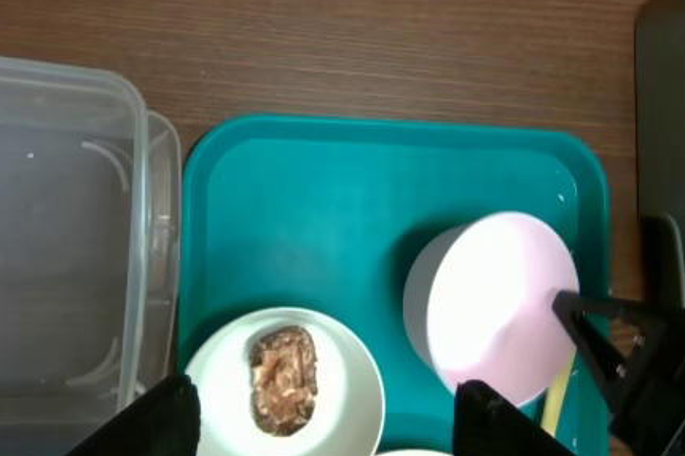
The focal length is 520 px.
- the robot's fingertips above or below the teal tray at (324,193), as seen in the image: below
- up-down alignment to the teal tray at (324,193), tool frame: down by 6.7 cm
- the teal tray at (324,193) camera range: 34.7 cm
